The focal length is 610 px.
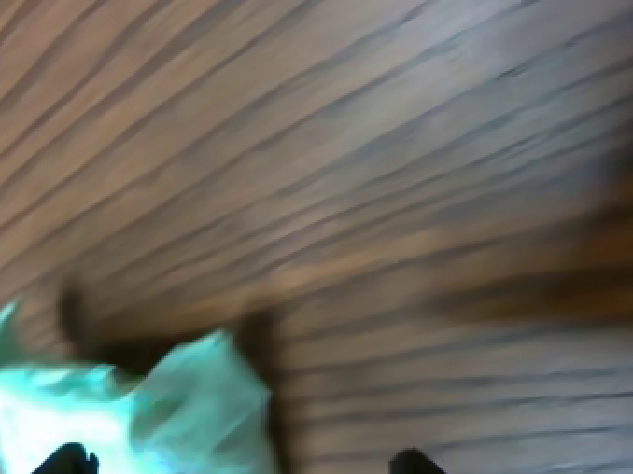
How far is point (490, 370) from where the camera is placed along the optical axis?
118 millimetres

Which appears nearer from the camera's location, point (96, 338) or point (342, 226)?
point (342, 226)

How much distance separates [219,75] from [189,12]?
1.4cm

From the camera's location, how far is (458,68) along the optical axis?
10.5 cm

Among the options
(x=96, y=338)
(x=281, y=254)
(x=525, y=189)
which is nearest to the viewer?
(x=525, y=189)

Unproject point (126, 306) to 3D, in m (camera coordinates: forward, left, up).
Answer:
(0.149, 0.048, -0.018)

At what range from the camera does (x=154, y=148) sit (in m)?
0.132

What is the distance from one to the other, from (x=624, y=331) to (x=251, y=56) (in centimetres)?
8.3

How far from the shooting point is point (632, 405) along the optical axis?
0.110m

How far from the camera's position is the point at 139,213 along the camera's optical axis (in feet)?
0.455

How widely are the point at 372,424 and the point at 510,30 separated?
8.2 cm

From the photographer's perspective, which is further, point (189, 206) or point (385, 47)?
point (189, 206)

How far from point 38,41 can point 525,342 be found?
12.3 cm

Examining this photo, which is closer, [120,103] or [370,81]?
[370,81]

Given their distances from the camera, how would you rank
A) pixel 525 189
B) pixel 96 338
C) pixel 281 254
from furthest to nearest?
pixel 96 338 > pixel 281 254 > pixel 525 189

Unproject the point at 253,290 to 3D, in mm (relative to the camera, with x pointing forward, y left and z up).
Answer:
(133, 14, -12)

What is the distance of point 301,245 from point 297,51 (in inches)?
1.49

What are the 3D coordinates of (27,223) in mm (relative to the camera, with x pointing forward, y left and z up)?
(154, 77, 4)

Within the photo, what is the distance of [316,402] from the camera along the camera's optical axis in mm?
135

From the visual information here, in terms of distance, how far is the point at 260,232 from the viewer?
12.8 cm

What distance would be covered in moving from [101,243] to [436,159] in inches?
3.28

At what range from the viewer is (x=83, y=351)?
159 millimetres

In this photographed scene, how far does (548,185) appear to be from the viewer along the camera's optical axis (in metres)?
0.105
